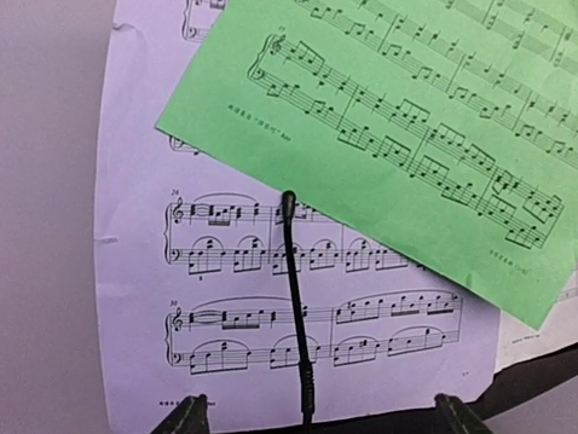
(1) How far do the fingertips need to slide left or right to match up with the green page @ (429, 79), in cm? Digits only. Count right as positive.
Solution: 5
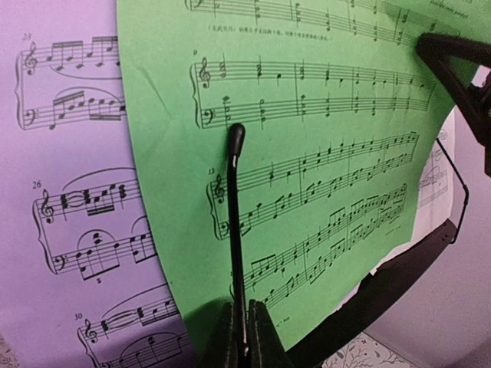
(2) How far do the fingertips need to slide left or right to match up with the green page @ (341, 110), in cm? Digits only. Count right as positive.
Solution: 5
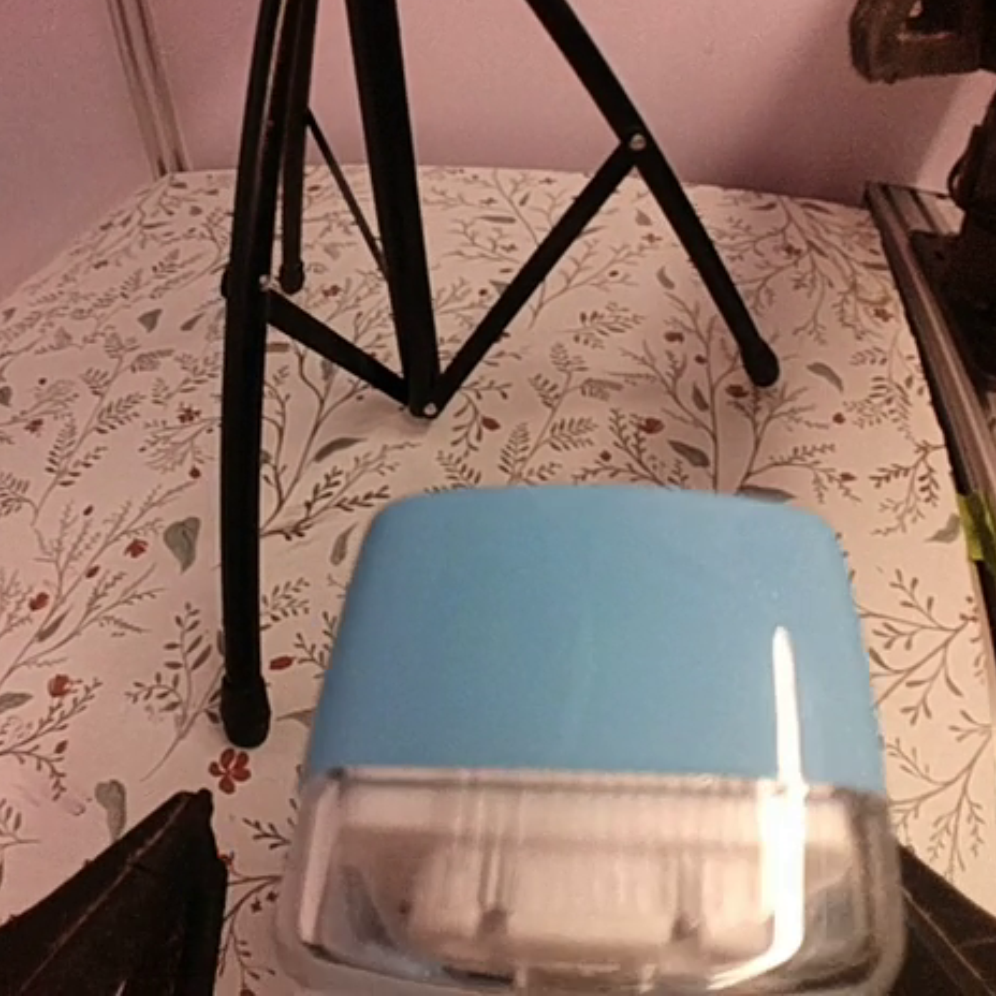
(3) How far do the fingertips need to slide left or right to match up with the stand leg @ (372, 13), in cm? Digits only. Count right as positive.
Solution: -5
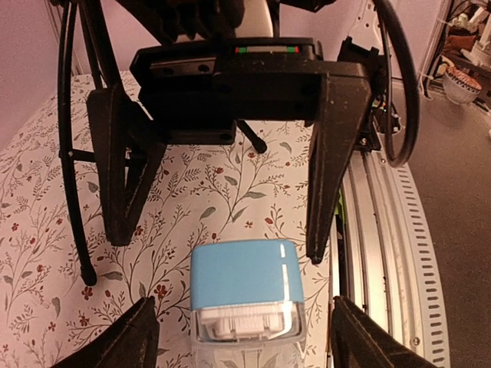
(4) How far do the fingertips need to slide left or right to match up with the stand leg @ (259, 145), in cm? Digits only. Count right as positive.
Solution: 2
